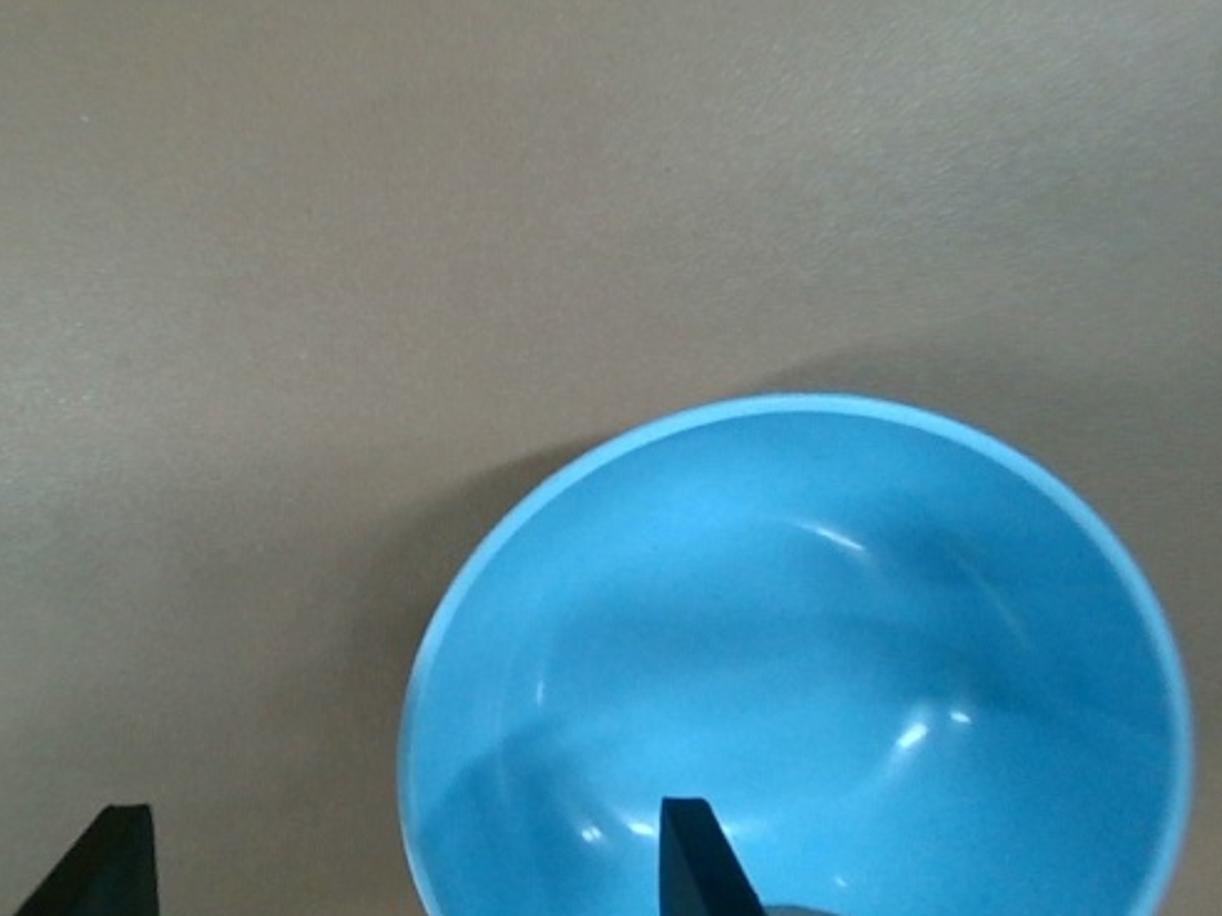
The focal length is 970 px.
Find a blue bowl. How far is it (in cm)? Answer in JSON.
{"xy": [802, 718], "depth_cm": 19.9}
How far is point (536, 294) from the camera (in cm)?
20.2
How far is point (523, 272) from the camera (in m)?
0.201
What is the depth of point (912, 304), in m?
0.199
